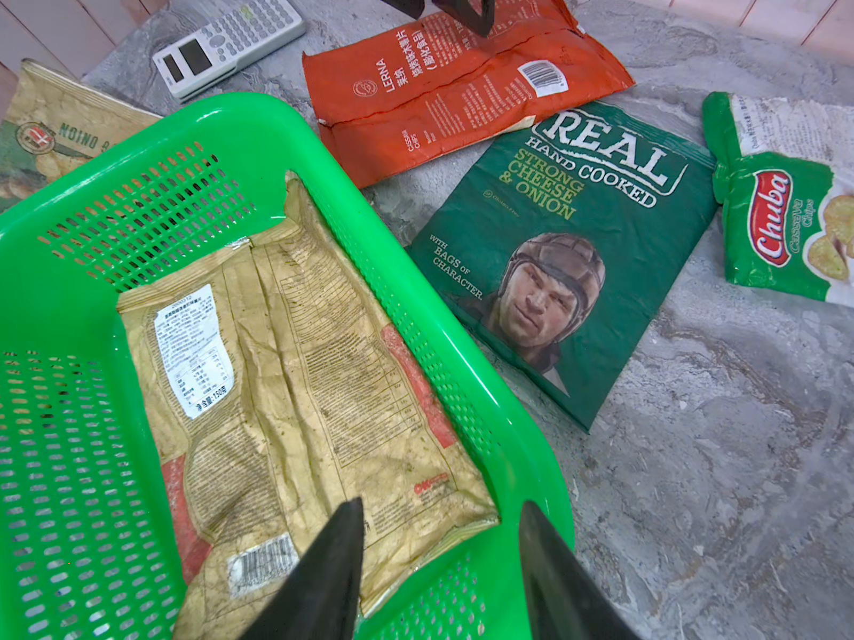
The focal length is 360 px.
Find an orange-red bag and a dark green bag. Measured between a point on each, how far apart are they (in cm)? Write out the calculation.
Orange-red bag: pixel (424, 89), depth ≈ 36.9 cm
Dark green bag: pixel (555, 245), depth ≈ 29.6 cm
Gap in the image plane ≈ 19.8 cm
Depth gap = 36.9 - 29.6 = 7.3 cm
Total distance = √(gap in the image plane² + depth gap²) = √(19.8² + 7.3²) = 21.1 cm
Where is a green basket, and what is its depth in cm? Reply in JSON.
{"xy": [61, 532], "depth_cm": 21.2}
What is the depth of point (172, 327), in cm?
27.8
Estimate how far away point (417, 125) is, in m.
0.345
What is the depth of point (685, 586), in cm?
22.5
